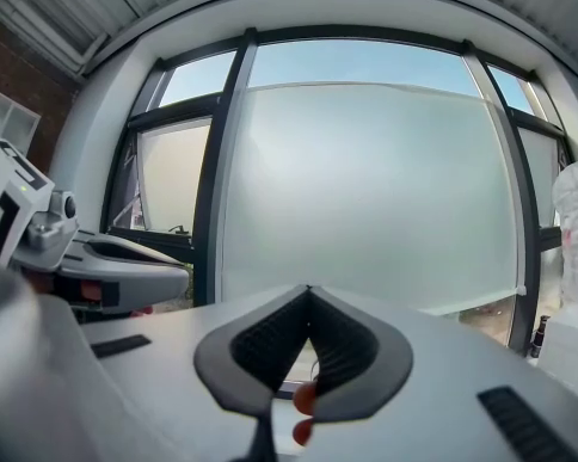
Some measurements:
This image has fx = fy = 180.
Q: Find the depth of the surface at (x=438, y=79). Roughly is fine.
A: 65 centimeters.
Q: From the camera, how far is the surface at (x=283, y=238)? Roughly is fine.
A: 80 centimeters.
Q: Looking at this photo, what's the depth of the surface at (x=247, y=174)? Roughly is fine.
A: 84 centimeters.
